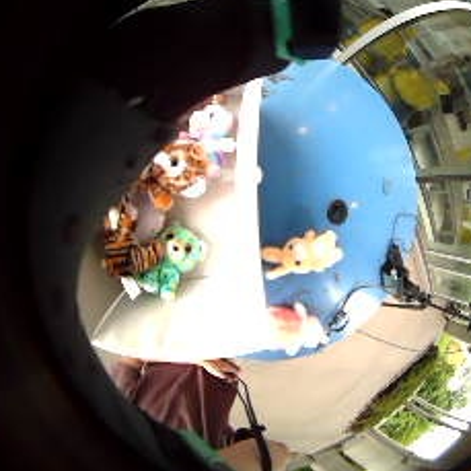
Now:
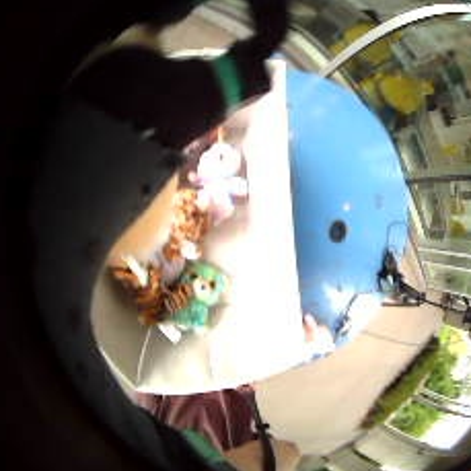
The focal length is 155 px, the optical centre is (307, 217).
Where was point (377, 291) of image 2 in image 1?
[378, 286]
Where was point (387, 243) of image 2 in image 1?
[393, 235]
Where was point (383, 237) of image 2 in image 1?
[389, 228]
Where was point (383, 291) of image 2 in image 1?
[385, 286]
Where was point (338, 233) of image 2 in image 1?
[338, 215]
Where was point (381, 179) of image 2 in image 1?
[389, 165]
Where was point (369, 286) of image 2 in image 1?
[370, 279]
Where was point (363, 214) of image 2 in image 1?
[367, 199]
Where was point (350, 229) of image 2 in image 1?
[351, 212]
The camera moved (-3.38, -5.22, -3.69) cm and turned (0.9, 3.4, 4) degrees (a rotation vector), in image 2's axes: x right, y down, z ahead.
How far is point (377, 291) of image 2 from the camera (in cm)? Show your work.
In image 1: (378, 286)
Lens distortion: too large to triangulate
Depth ≈ 57.4 cm
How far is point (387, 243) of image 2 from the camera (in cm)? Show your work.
In image 1: (393, 235)
Lens distortion: too large to triangulate
Depth ≈ 60.7 cm
